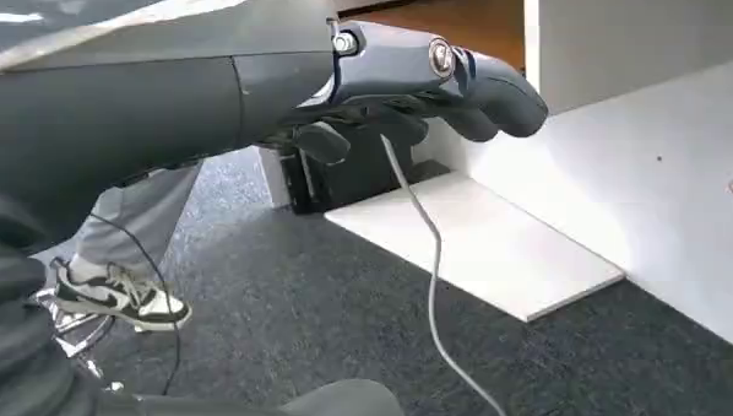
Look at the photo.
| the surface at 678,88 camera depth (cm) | 88.0 |
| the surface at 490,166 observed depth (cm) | 150.7 |
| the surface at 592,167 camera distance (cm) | 112.7 |
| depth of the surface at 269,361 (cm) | 104.8 |
